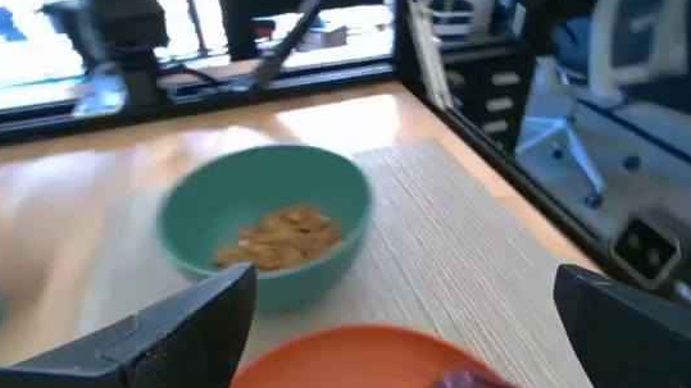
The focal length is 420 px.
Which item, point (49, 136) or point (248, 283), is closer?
point (248, 283)

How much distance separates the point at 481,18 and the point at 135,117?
551mm

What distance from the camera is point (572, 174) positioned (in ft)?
5.951

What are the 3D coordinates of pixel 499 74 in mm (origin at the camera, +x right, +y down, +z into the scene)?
(251, -194, 670)

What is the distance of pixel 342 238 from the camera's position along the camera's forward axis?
0.336 metres

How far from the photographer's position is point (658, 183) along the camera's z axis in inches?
69.13

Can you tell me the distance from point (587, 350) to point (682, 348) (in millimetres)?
26

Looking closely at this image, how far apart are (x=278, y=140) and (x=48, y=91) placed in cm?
36.6

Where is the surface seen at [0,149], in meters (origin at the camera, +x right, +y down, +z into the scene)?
(-0.416, -0.054, 0.518)

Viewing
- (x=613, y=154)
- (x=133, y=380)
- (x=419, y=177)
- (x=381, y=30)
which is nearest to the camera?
(x=133, y=380)

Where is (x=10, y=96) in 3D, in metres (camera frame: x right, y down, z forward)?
(-0.466, -0.135, 0.600)

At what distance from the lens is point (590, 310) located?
88mm

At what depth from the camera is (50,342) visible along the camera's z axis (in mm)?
294

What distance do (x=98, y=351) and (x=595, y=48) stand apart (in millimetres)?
1715

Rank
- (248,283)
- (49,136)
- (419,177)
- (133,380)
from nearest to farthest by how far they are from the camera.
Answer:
1. (133,380)
2. (248,283)
3. (419,177)
4. (49,136)

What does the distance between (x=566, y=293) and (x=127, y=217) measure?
40.0 centimetres

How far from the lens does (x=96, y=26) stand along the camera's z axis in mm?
471

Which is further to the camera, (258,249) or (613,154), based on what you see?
(613,154)

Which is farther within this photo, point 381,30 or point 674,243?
point 381,30

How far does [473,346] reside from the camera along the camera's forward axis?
272mm

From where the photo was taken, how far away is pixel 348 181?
0.330m

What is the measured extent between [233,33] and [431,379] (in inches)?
33.67

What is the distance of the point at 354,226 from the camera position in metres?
0.323
